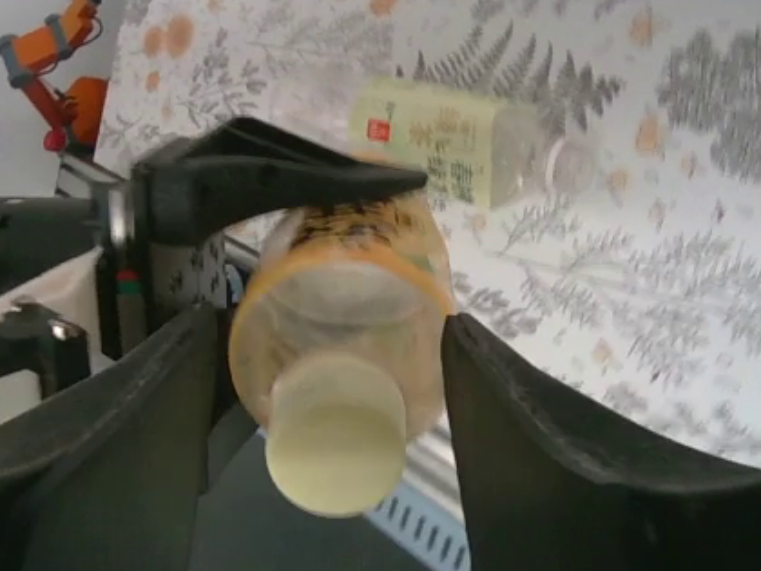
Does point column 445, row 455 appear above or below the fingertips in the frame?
Point column 445, row 455 appears below the fingertips in the frame.
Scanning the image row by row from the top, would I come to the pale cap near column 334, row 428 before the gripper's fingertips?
No.
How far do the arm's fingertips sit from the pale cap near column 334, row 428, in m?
It measures 0.021 metres.
